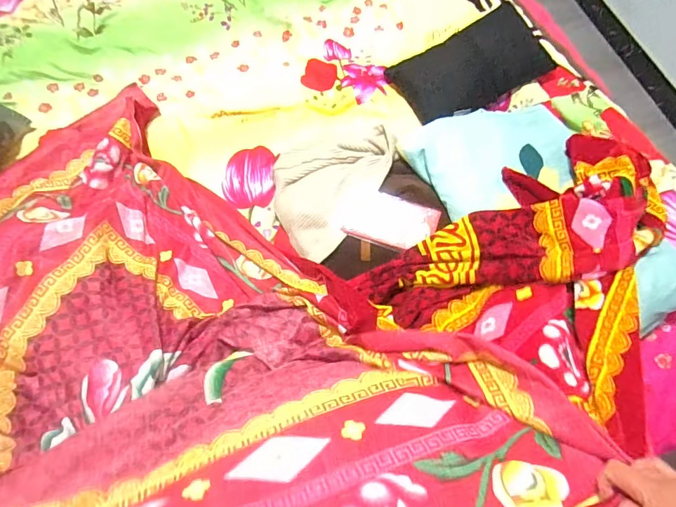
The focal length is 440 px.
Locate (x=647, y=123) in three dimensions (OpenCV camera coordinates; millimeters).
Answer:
(1272, -535, 1803)

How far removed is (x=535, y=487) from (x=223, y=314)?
0.531 m

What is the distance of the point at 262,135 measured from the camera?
1002 millimetres

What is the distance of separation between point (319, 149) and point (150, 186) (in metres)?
0.352

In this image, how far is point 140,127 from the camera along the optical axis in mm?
983

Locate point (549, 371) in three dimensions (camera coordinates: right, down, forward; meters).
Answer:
(0.286, 0.159, 0.592)

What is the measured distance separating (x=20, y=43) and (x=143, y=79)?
309 millimetres

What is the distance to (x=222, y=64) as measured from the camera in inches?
43.94

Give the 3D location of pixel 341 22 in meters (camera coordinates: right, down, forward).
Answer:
(0.009, -0.601, 1.158)

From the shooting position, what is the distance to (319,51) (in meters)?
1.104

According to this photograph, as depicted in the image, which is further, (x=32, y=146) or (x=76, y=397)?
(x=32, y=146)

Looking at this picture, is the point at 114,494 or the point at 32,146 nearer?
the point at 114,494

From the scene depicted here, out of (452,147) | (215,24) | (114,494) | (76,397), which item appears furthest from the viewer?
(215,24)

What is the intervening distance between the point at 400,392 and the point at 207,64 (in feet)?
3.081

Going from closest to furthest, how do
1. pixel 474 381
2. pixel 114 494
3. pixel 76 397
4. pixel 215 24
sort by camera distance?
pixel 114 494
pixel 474 381
pixel 76 397
pixel 215 24

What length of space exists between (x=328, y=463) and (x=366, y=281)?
35.7 cm

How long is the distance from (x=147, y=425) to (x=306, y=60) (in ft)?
2.928

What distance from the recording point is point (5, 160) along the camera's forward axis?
0.922 meters

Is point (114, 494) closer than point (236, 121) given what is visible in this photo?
Yes

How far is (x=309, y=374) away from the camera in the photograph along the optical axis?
0.632 meters

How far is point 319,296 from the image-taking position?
760mm

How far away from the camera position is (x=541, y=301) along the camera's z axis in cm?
67.9

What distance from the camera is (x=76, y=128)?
98.8cm
